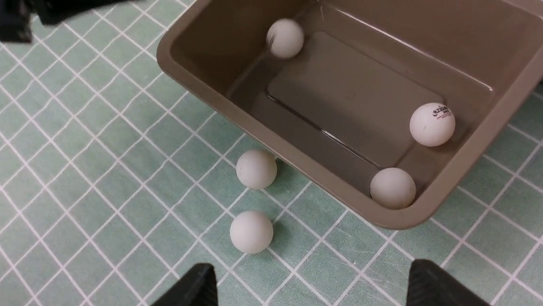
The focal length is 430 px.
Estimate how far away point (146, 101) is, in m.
0.52
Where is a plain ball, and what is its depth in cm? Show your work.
Location: (392, 184)
Edge pixels: (370, 188), (415, 188)
Apparent size = 415 - 370 = 45 px
Actual size: about 3.9 cm
Distance from the camera = focal length * actual size / apparent size = 430 * 3.9 / 45 = 37.3 cm
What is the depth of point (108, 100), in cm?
53.0
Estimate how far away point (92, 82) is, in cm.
54.7
